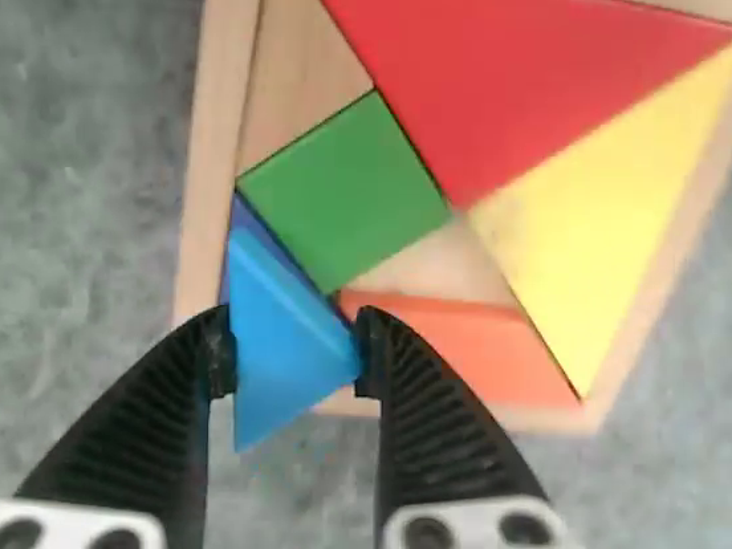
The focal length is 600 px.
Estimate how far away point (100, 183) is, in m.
0.134
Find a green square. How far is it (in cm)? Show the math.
Location: (341, 191)
Endpoints: (278, 240), (414, 152)
Apparent size = sqrt((414 - 278)**2 + (240 - 152)**2) = 162 px
Physical size ~ 3.6 cm
Distance from the camera = focal length * physical size / apparent size = 600 * 3.6 / 162 = 13.3 cm
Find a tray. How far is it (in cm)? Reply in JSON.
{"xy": [222, 85], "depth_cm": 12.1}
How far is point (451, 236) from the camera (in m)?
0.143
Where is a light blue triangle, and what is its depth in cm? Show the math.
Location: (271, 305)
Endpoints: (236, 339), (350, 335)
Apparent size = sqrt((350 - 236)**2 + (339 - 335)**2) = 114 px
Physical size ~ 2.3 cm
Distance from the camera = focal length * physical size / apparent size = 600 * 2.3 / 114 = 12.1 cm
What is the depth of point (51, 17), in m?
0.118
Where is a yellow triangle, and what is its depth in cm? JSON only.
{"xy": [593, 245], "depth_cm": 14.6}
